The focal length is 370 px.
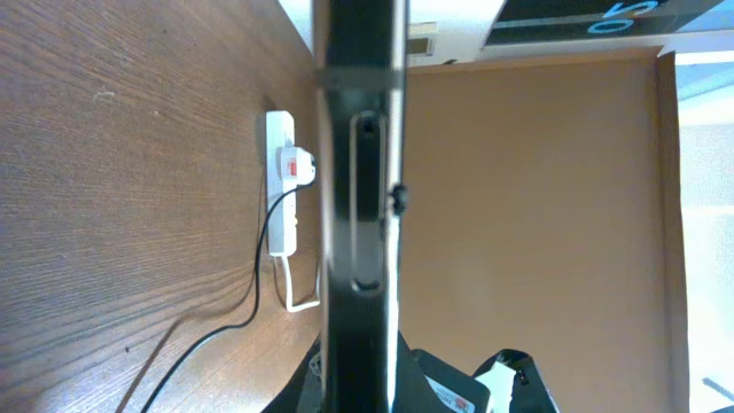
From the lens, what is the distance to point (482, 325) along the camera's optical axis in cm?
84.8

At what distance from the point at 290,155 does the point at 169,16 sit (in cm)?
22.5

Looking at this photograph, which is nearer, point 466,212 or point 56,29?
point 56,29

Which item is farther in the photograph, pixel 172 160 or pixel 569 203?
pixel 569 203

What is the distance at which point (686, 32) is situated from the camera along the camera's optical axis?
81.7 cm

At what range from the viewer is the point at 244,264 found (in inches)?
17.47

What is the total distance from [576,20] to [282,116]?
25.70 inches

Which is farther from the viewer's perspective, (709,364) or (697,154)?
(709,364)

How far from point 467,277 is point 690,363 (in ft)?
1.567

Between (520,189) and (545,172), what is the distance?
6.6cm

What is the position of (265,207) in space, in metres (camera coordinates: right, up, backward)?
(-0.141, 0.000, -0.514)

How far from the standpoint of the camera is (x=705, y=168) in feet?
6.143

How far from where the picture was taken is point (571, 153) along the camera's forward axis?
819 mm

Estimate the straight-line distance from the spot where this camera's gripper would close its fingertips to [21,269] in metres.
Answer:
0.196

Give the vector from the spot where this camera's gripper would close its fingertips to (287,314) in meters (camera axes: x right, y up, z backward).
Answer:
(-0.128, -0.139, -0.501)

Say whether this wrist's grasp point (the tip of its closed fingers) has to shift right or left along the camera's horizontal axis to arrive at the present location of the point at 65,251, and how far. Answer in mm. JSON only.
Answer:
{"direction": "left", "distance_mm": 171}

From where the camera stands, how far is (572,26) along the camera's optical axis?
0.793 meters

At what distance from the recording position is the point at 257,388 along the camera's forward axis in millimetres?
472

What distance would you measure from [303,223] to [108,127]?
465 mm

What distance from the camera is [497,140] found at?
838mm

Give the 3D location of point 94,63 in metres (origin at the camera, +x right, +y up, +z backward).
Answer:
(-0.173, 0.091, -0.234)

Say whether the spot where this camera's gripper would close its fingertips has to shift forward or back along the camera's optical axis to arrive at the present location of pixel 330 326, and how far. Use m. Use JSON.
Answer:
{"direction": "back", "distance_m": 0.036}

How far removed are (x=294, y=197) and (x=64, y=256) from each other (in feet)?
1.168

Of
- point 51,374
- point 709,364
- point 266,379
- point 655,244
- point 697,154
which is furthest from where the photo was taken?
point 709,364

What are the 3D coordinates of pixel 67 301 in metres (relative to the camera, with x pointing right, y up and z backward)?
(-0.172, -0.054, -0.210)

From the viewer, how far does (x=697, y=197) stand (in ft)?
6.234

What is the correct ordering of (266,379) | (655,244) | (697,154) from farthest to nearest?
(697,154) → (655,244) → (266,379)
